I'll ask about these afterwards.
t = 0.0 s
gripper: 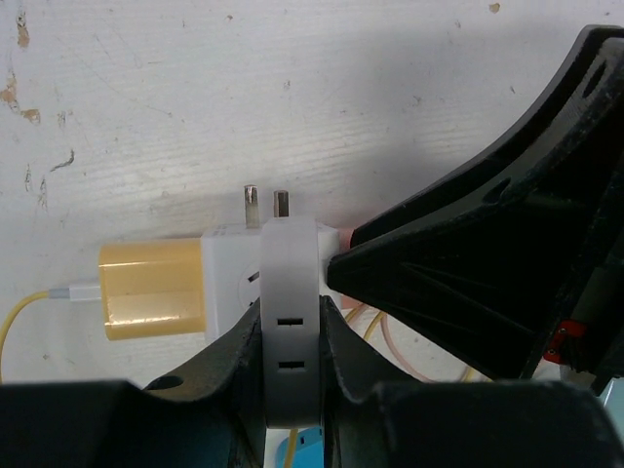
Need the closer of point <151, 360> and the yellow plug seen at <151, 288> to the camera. the yellow plug seen at <151, 288>
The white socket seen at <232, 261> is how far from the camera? about 0.154 meters
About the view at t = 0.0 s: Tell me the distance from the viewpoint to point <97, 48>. about 0.196 meters
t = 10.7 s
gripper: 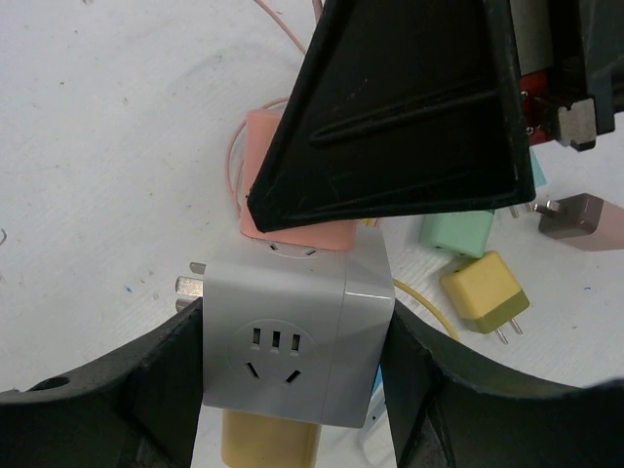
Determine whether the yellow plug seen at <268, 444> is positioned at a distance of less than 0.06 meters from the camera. no
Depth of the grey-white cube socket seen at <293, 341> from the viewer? about 0.120 meters
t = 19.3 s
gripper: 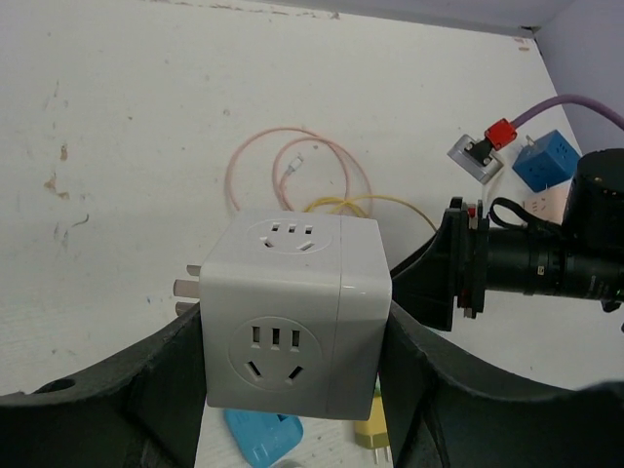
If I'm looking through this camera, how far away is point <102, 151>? about 0.353 meters
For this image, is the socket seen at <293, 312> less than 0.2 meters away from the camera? yes
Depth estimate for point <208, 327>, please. about 0.118 meters
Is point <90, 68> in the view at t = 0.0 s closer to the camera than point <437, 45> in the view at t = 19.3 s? yes
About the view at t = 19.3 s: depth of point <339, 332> about 0.115 meters
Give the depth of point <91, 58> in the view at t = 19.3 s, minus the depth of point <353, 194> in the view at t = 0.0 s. 0.154 meters
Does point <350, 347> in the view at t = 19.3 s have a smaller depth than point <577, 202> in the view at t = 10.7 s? yes
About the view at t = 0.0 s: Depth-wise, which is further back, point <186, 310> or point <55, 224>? point <55, 224>
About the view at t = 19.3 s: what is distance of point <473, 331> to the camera about 0.466 meters
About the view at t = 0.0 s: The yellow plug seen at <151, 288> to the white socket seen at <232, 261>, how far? about 0.043 meters
